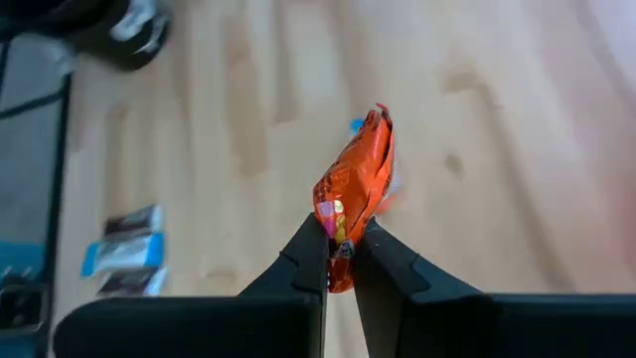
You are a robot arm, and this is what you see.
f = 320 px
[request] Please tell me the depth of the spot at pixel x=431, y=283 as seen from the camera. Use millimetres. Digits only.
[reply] 61
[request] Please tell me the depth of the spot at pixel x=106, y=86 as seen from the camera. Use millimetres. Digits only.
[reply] 426
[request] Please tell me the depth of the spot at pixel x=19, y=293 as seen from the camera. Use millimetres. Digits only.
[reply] 328
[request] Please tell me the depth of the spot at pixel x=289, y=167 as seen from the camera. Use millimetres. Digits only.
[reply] 321
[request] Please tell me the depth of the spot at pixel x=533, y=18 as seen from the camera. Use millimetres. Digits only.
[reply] 293
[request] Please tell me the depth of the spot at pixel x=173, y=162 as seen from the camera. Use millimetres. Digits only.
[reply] 362
